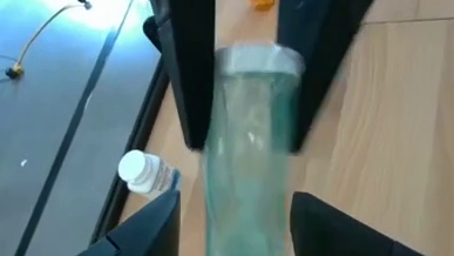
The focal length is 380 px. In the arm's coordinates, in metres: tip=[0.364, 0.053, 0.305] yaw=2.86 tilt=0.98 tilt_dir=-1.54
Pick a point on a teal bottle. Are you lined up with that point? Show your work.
Teal bottle: pixel (249, 176)
Where the gripper would land if lowered vertically: (237, 212)
Error right in the image ≈ 0.007 m
Error up in the image ≈ 0.005 m
Image right, in the arm's axes = (cos(yaw), sin(yaw)) = (cos(2.86), sin(2.86)) = (-0.961, 0.278)
Image up, in the arm's axes = (-sin(yaw), cos(yaw)) = (-0.278, -0.961)
Move = error right * image right + error up * image up = 0.007 * (-0.961, 0.278) + 0.005 * (-0.278, -0.961) = (-0.008, -0.003) m
Goal = tip + move = (0.364, 0.053) + (-0.008, -0.003) = (0.356, 0.050) m
Distance to move = sqrt((-0.008)^2 + (-0.003)^2) = 0.009 m
Lined up (within 0.02 m)? 0.009 < 0.02, so yes
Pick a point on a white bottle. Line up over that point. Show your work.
White bottle: pixel (147, 175)
Where the gripper would land if lowered vertically: (237, 212)
Error right in the image ≈ -0.192 m
Error up in the image ≈ 0.167 m
Image right, in the arm's axes = (cos(yaw), sin(yaw)) = (cos(2.86), sin(2.86)) = (-0.961, 0.278)
Image up, in the arm's axes = (-sin(yaw), cos(yaw)) = (-0.278, -0.961)
Move = error right * image right + error up * image up = -0.192 * (-0.961, 0.278) + 0.167 * (-0.278, -0.961) = (0.138, -0.214) m
Goal = tip + move = (0.364, 0.053) + (0.138, -0.214) = (0.502, -0.161) m
Distance to move = sqrt(0.138^2 + (-0.214)^2) = 0.255 m
Already lined up (within 0.02 m)? 0.255 >= 0.02, so no
